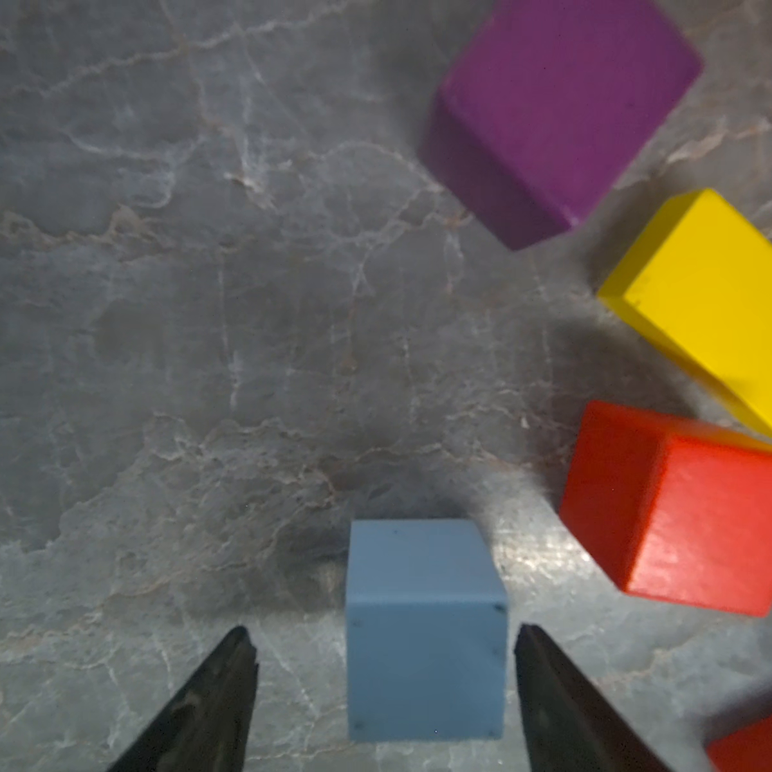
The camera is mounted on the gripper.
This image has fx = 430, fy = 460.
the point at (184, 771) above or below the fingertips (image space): below
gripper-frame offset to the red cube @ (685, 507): 5 cm right, 4 cm up, 0 cm back
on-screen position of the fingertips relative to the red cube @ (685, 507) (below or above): below
